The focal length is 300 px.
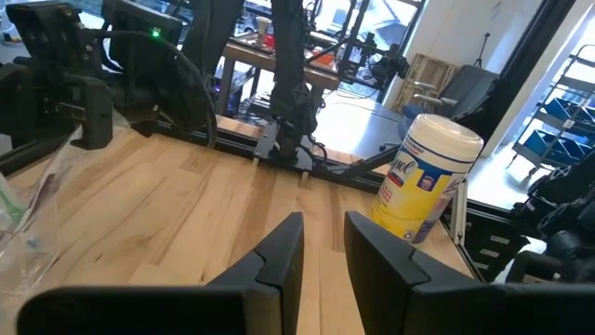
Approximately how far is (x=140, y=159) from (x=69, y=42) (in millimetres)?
300

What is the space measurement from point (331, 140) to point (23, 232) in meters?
2.641

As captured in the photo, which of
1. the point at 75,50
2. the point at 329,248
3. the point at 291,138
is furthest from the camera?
the point at 291,138

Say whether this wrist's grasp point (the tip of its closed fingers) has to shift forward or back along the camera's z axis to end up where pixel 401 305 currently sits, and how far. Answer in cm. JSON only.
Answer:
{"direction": "back", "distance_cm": 4.8}

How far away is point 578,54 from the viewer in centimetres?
346.9

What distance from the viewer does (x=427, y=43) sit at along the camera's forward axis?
3877 mm

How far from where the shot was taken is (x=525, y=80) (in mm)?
530

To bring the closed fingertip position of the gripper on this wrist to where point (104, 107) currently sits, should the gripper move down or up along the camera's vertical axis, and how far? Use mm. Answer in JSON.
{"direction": "up", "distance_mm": 69}

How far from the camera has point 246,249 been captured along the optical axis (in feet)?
1.358

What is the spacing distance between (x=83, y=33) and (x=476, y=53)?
14.959 feet

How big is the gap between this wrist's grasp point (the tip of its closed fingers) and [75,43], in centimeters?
28.0

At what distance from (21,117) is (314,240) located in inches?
14.62

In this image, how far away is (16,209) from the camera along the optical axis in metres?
0.274

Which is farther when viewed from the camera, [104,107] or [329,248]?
[329,248]

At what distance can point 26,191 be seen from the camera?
391mm

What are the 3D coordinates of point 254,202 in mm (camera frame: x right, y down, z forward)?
(-77, 54, 512)

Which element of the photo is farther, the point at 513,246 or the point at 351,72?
the point at 351,72

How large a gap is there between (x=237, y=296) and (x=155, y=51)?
13.79 inches

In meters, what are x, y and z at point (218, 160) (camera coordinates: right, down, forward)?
(-0.160, -0.020, 0.598)

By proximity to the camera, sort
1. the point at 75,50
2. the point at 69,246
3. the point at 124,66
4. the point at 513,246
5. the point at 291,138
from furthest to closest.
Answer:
1. the point at 513,246
2. the point at 291,138
3. the point at 69,246
4. the point at 124,66
5. the point at 75,50

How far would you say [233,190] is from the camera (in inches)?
20.66

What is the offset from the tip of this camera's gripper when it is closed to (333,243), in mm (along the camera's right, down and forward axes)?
(43, 96, 368)

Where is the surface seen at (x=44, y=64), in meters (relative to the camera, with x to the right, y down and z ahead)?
(-0.210, -0.087, 0.245)

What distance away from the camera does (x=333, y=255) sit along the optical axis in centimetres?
45.3

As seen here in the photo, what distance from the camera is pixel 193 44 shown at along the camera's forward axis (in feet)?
1.183

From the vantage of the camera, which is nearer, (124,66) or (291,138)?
(124,66)

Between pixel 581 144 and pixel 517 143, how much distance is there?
1.978 ft
